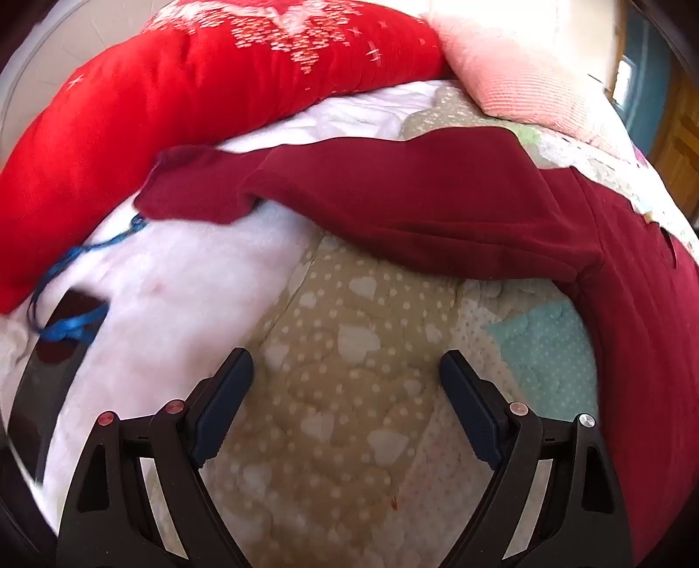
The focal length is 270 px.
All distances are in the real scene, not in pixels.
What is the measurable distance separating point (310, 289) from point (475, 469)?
10.5 cm

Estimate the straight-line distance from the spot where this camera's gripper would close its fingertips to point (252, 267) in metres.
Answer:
0.070

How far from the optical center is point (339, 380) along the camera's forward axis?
98 millimetres

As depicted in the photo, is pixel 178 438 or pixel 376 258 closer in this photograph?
pixel 178 438

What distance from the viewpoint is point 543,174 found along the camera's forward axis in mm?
186

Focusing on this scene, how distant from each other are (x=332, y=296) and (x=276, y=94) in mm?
236

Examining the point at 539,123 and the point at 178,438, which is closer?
the point at 178,438

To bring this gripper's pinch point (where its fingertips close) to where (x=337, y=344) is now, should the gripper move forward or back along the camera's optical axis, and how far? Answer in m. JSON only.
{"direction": "back", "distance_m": 0.024}

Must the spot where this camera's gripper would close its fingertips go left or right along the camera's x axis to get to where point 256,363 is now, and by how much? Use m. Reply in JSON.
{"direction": "left", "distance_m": 0.036}

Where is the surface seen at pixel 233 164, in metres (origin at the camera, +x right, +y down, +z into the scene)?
(-0.096, -0.103, 0.196)

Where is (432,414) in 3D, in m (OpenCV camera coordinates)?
(0.033, 0.049, 0.091)

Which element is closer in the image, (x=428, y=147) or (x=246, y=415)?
(x=246, y=415)

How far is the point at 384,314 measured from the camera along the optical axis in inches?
4.54

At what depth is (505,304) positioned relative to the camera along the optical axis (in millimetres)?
121

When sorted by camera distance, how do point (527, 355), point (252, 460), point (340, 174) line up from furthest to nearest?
point (340, 174)
point (527, 355)
point (252, 460)

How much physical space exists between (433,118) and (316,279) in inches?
10.56

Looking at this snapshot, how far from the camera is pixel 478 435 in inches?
2.72

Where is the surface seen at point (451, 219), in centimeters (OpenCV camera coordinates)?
(5.6, -3.5, 13.1)

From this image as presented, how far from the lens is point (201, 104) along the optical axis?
0.167 meters

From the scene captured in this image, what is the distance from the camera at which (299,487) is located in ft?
0.241

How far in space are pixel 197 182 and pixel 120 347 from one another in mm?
138

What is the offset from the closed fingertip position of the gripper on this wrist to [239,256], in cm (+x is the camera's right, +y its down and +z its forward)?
(-6.3, -5.2, 1.9)

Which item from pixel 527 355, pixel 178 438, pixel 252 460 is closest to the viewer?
pixel 178 438

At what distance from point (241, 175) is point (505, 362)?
207 mm

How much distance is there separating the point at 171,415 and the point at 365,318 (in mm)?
84

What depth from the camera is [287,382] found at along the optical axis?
97 mm

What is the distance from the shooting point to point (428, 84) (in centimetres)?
37.0
